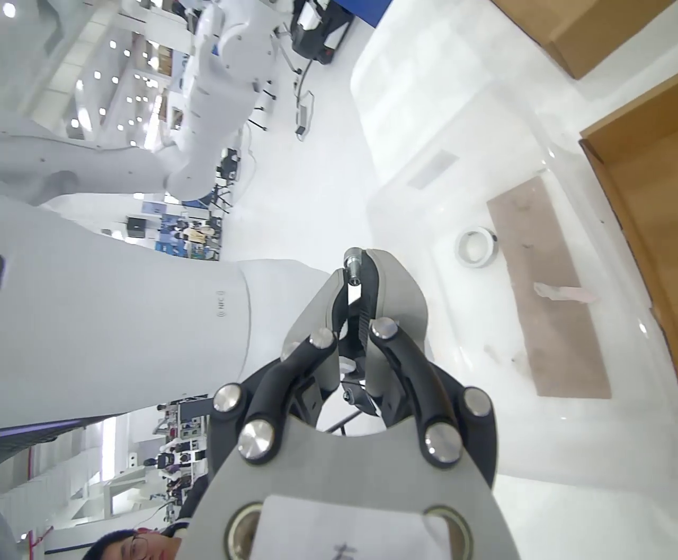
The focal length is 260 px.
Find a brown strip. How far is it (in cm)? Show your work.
Position in the image: (559, 333)
Edges: (520, 185), (575, 397)
Span in the image = √((575 - 520)² + (397 - 185)²) = 219 px
Real span ≈ 21.6 cm
Distance from the camera = focal length × real span / span in the image = 260 × 21.6 / 219 = 25.6 cm
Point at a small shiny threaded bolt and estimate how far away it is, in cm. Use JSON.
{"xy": [354, 255], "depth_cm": 12.6}
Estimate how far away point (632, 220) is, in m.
0.19
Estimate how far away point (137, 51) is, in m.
3.71
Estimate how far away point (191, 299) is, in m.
0.34
